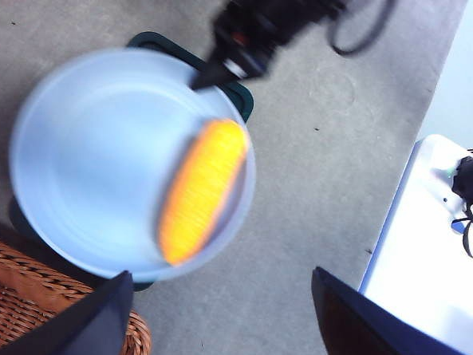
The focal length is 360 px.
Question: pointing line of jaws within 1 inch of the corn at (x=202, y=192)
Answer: no

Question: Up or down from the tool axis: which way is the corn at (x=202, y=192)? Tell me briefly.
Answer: Go down.

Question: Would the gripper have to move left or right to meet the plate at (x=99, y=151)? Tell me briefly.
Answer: Pretty sure it's left.

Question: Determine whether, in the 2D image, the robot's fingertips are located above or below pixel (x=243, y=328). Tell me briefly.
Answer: The robot's fingertips appear above pixel (x=243, y=328) in the 2D image.

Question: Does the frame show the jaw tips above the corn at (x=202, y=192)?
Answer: No.

